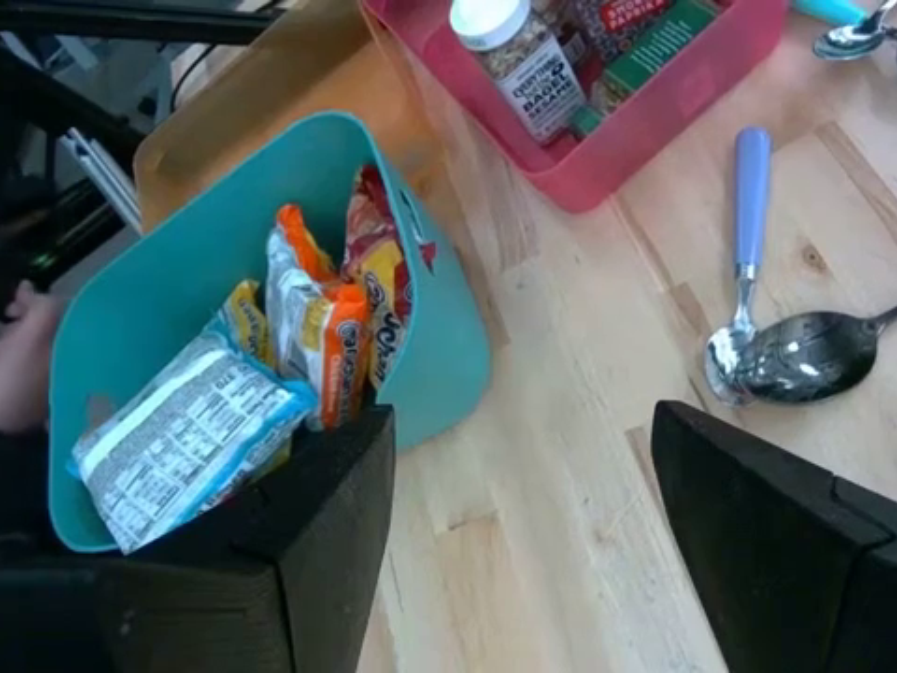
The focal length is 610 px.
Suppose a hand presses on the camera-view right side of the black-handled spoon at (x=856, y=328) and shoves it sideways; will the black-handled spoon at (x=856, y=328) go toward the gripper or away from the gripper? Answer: toward the gripper
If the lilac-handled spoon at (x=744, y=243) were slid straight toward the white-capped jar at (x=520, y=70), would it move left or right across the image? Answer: left
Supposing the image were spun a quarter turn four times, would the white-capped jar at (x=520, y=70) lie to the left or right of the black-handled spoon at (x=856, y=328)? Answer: left
